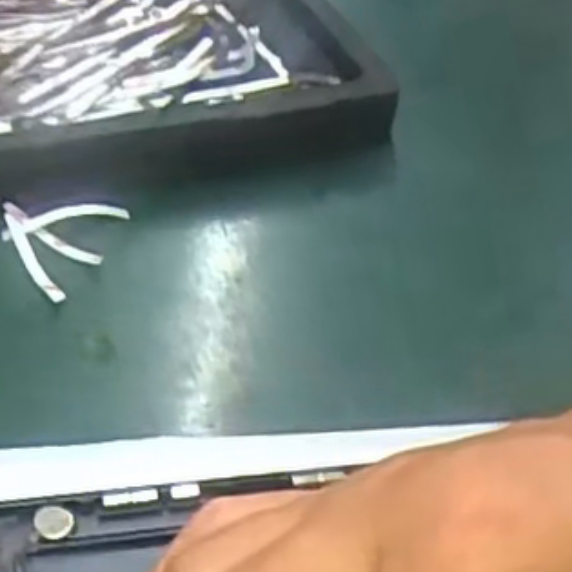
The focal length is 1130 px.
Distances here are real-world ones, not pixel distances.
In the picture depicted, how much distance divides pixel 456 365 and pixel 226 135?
0.359 feet

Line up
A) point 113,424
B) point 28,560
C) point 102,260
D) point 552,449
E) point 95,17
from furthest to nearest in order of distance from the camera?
point 95,17, point 102,260, point 113,424, point 28,560, point 552,449

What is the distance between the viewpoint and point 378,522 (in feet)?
0.694

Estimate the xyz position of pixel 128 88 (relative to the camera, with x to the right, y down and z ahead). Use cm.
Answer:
(-5.6, -7.0, 40.6)

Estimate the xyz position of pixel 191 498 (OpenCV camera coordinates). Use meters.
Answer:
(-0.024, 0.053, 0.280)

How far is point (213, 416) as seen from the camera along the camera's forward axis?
1.019ft

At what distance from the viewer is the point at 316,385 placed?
32.7 cm

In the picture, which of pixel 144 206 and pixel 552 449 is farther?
pixel 144 206

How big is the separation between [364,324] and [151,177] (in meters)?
0.087

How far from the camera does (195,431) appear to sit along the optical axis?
12.03 inches

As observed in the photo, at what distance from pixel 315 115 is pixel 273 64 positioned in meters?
0.044

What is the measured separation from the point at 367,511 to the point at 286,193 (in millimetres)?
198

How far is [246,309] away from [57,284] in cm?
5.8

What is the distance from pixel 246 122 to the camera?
1.264 feet

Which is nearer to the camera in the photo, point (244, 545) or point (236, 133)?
point (244, 545)

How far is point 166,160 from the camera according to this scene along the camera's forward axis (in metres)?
0.378

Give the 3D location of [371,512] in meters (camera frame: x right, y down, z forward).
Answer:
(0.016, 0.043, 0.215)

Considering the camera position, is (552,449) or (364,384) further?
(364,384)

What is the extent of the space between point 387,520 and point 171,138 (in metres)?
0.197

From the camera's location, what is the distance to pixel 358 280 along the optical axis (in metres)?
0.373

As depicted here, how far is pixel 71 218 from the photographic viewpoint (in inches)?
14.24

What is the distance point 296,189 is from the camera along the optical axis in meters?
0.400

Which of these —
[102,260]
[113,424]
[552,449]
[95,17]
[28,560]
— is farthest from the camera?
[95,17]
